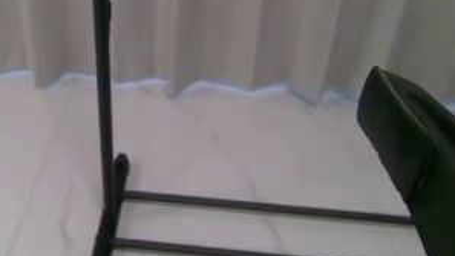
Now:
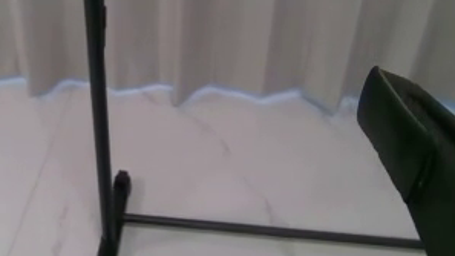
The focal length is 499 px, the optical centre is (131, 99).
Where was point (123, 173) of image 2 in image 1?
[122, 156]
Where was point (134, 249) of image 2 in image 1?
[132, 220]
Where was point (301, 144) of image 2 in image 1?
[285, 132]
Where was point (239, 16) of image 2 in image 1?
[230, 14]
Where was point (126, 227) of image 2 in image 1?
[125, 202]
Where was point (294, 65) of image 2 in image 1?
[280, 60]
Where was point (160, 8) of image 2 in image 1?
[157, 6]
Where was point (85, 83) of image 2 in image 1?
[89, 77]
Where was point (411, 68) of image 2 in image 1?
[385, 64]
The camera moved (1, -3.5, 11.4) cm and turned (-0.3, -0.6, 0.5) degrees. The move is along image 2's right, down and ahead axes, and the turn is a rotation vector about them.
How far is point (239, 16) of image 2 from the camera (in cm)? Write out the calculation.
Match in image 1: (230, 14)
Lens distortion: small
Without the rotation = (230, 14) rotated by (0.3, 0.6, -0.5) degrees = (235, 10)
Disparity in y = 10 − 16 = -6 px, too small to triangulate
Depth ≈ 132.5 cm
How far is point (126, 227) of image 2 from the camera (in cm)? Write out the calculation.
Match in image 1: (125, 202)
Lens distortion: small
Without the rotation = (125, 202) rotated by (0.3, 0.6, -0.5) degrees = (131, 199)
Disparity in y = 199 − 227 = -28 px
Pixels from centre = 199 − 99 = 100 px
Depth = (focal length × move down − pixels from centre × move ahead) / disparity = (499 × (-3.5) − 100 × 11.4) / (-28) = (-1746.5 − 1140) / (-28) = -2886.5 / (-28) = 103.1 cm
